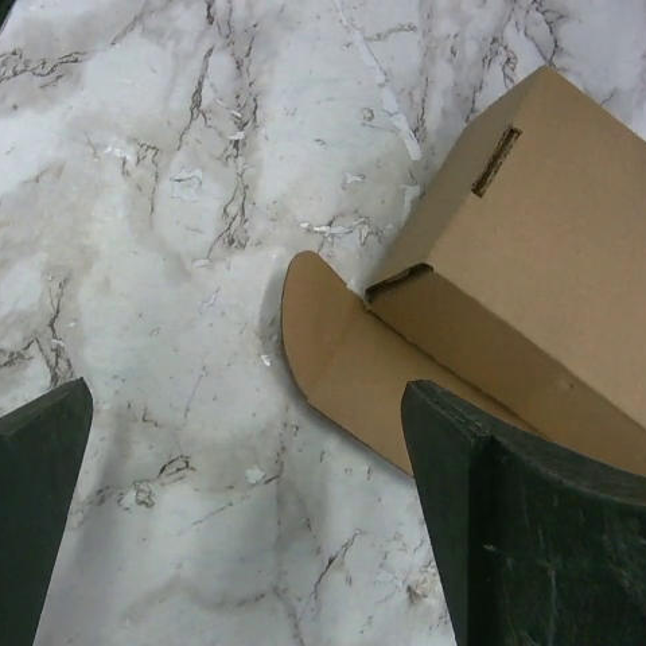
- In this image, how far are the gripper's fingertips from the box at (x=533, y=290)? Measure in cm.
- 9.8 cm
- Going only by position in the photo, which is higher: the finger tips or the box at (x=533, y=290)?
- the box at (x=533, y=290)
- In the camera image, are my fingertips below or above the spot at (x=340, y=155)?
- below
